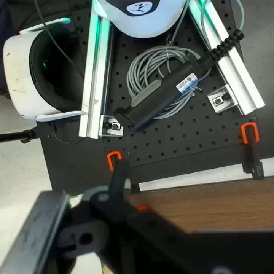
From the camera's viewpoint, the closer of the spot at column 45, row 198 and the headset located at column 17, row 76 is the spot at column 45, row 198.
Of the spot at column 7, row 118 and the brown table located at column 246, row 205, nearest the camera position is the brown table located at column 246, row 205.
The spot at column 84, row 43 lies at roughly 22.9 inches from the camera.
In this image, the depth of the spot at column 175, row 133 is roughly 21.5 inches.
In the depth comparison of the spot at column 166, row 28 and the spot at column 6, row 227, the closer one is the spot at column 166, row 28.
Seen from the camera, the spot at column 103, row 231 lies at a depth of 4.4 inches.
